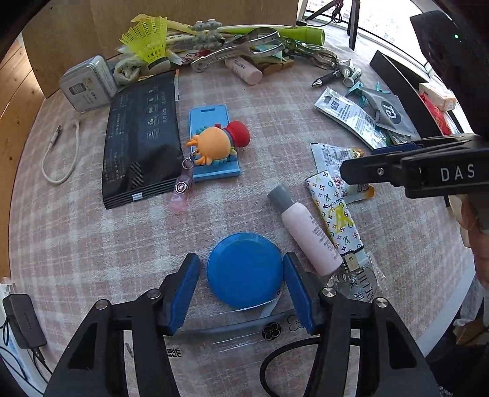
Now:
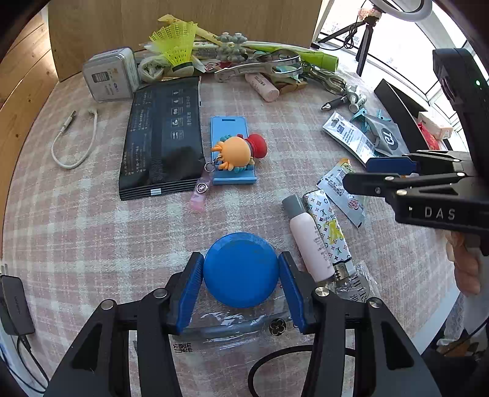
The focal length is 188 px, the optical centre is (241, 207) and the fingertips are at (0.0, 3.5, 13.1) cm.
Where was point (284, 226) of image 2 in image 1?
[275, 220]
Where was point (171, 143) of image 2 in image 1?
[148, 144]
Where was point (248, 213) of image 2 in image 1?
[234, 209]
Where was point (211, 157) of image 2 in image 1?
[189, 153]
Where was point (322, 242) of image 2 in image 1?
[323, 233]
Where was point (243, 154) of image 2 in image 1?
[222, 145]
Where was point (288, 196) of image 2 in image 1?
[276, 186]
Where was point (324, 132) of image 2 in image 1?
[316, 110]
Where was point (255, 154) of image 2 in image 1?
[236, 143]
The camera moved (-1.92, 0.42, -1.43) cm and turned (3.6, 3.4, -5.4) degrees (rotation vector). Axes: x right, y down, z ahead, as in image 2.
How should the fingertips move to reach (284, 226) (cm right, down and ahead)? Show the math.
In image 1: (275, 220)
Lens distortion: small
Corrected for the turn = (275, 220) rotated by (-3.6, -3.4, 5.4) degrees = (262, 234)
Parallax in x = 262 − 284 = -22 px
Pixels from centre = 262 − 241 = 21 px
Depth = (focal length × move right − pixels from centre × move ahead) ÷ parallax = (188 × (-1.92) − 21 × (-1.43)) ÷ (-22) = (-360.96 − (-30.03)) ÷ (-22) = -330.93 ÷ (-22) = 15.0 cm
Right of the camera = (x − centre x) × depth ÷ focal length = (284 − 241) × 15.0 ÷ 188 = 3.4 cm
Down from the camera = (y − centre y) × depth ÷ focal length = (226 − 207) × 15.0 ÷ 188 = 1.5 cm
Offset = (right, down, depth) − fingertips = (3.4, 1.5, 15.0) − (0.0, 3.5, 13.1) = (3.4, -2.0, 1.9) cm
Between the fingers? no
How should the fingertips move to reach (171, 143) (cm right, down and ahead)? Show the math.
In image 1: (148, 144)
Lens distortion: too large to triangulate
Depth by eye ≈ 14.5 cm
Right of the camera ≈ -5.9 cm
Down from the camera ≈ -5.4 cm
Offset = (right, down, depth) − fingertips = (-5.9, -5.4, 14.5) − (0.0, 3.5, 13.1) = (-5.9, -8.9, 1.4) cm
Between the fingers? no
